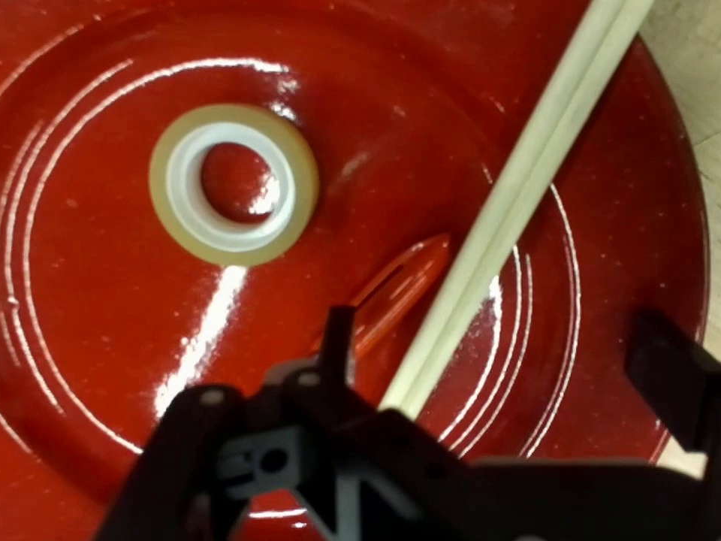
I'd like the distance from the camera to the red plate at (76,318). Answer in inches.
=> 6.9 in
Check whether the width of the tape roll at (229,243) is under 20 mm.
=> No
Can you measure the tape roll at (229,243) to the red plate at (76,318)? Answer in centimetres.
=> 6.1 cm
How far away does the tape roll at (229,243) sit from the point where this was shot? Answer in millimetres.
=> 158 mm
